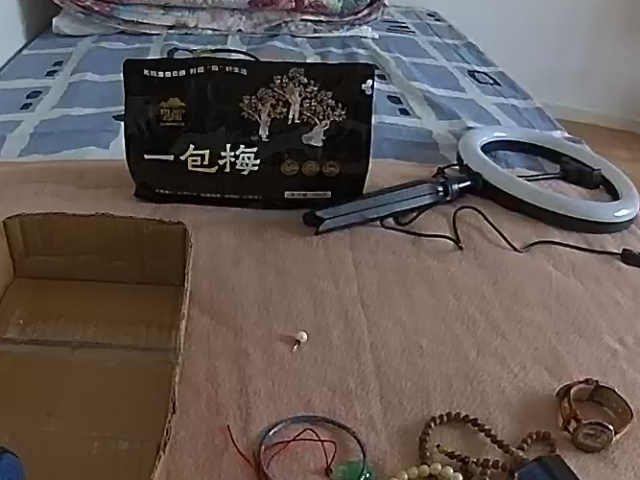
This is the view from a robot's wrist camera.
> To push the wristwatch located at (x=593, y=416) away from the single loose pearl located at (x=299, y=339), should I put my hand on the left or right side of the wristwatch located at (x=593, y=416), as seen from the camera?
left
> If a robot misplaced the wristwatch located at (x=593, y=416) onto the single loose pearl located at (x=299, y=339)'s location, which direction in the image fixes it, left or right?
right
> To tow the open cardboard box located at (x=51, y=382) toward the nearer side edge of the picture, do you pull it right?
no
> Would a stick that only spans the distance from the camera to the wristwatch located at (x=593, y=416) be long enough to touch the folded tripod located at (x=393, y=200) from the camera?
no
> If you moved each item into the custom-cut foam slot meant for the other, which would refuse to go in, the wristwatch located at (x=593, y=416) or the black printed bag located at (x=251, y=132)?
the black printed bag
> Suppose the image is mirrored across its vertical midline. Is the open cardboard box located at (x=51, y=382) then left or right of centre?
right
